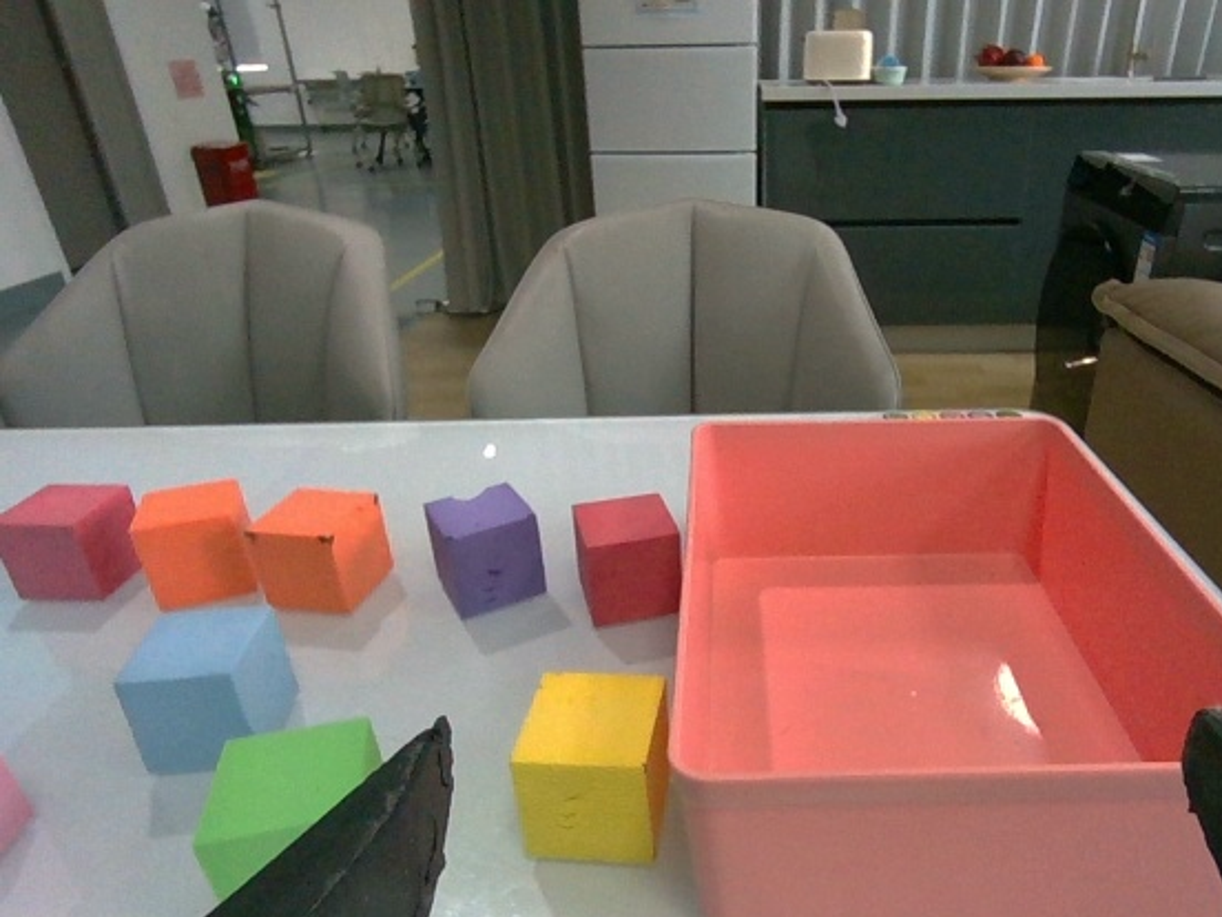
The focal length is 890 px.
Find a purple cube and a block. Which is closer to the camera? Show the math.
Purple cube: pixel (483, 537), depth ≈ 55.4 cm
Block: pixel (592, 743), depth ≈ 38.4 cm
Compare the depths: 38.4 < 55.4
Closer to the camera: block
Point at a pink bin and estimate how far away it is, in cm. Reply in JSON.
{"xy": [953, 658], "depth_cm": 53.0}
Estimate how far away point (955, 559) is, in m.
0.62
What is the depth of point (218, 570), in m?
0.59
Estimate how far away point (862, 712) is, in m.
0.49
